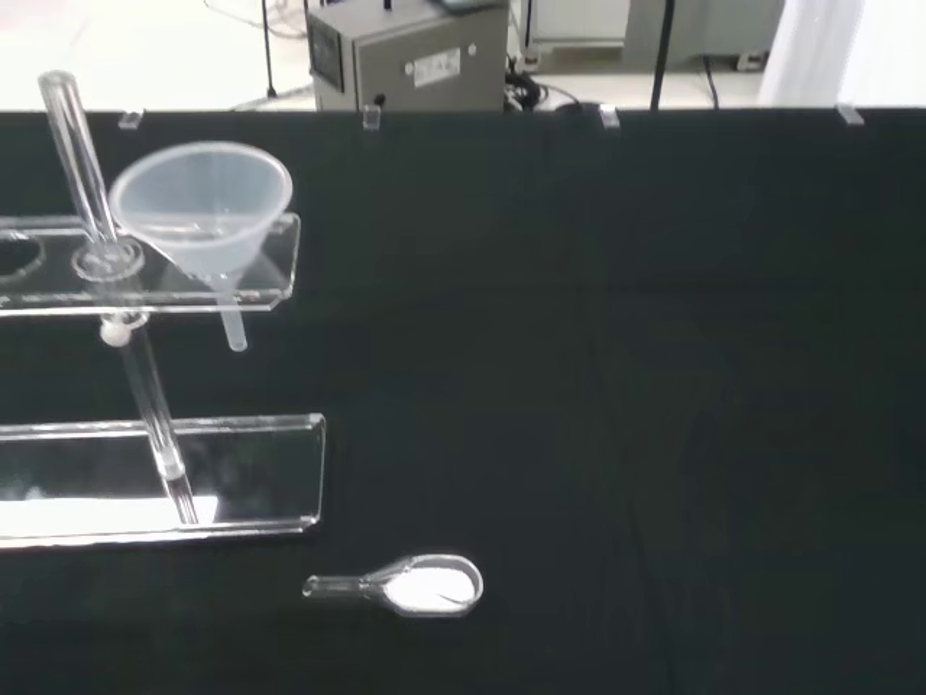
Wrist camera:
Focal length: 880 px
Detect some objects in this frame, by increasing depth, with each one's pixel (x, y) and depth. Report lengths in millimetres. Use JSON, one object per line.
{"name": "clear plastic funnel", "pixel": [210, 209], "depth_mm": 500}
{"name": "white powder", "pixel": [424, 590], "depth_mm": 533}
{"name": "clear spoon", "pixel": [420, 585], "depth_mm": 534}
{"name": "gray metal box", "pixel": [415, 55], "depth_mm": 1918}

